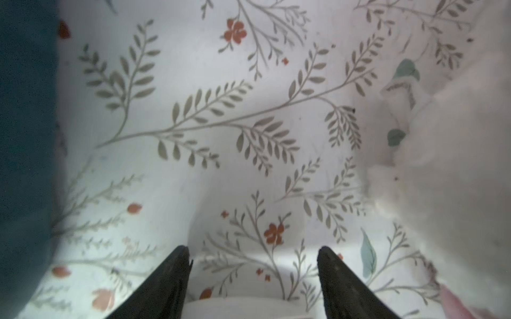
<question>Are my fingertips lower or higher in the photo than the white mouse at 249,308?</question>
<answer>higher</answer>
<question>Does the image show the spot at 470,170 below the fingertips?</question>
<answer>no</answer>
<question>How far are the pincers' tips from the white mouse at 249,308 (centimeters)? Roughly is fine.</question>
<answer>4 cm</answer>
